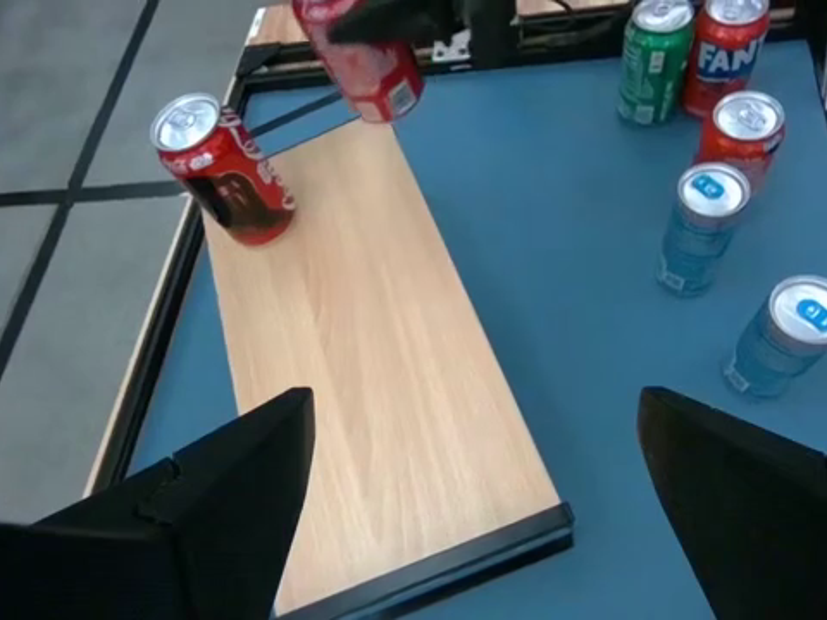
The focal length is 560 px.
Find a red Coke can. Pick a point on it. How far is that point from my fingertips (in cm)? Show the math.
Where the fingertips would meet: at (477, 414), depth ~ 11.0 cm
Red Coke can: at (717, 78), depth ~ 57.3 cm
Forward = object depth - fingertip depth = 57.3 - 11.0 = 46.3 cm
Right of the fingertips ~ 29.3 cm
Down from the fingertips ~ -26.7 cm
Straight-line distance = sqrt(forward**2 + right**2 + down**2) = sqrt(46.3**2 + 29.3**2 + (-26.7)**2) = 61.0 cm
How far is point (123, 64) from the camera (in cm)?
232.3
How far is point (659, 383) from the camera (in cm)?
53.0
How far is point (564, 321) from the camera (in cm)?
57.3
